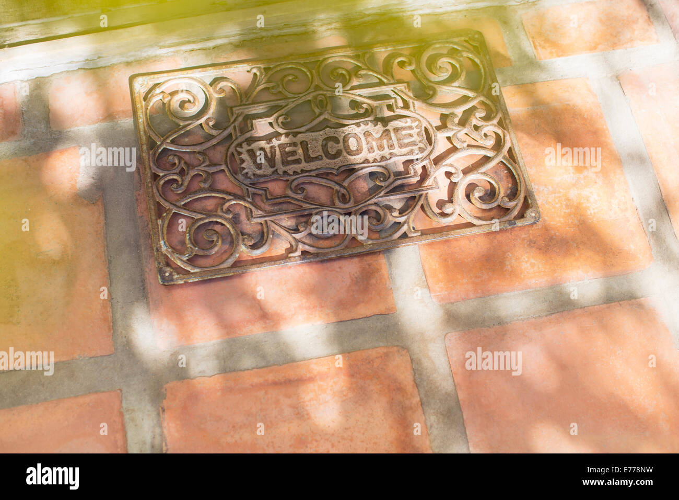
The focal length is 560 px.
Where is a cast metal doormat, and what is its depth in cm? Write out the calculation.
Position in the image: (327, 156)
Opposite edges: (144, 177), (514, 136)
Size in pixels = sqrt((514 - 144)^2 + (177 - 136)^2) = 372 px
True size: about 43.0 cm
Depth = focal length * true size / size in pixels = 560 * 43.0 / 372 = 64.7 cm
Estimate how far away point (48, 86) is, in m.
0.68
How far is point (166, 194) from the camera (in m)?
0.64
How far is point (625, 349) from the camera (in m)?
0.63
